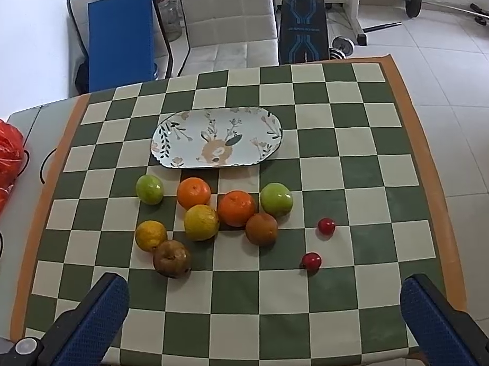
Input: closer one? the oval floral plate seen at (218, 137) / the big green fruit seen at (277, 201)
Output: The big green fruit
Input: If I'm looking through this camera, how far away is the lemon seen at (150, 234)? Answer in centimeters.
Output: 53.7 centimeters
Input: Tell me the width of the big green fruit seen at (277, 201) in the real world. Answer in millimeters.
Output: 56 millimeters
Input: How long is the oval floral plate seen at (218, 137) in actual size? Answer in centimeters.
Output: 27.4 centimeters
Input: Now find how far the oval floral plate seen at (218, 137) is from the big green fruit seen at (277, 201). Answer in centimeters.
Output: 21.0 centimeters
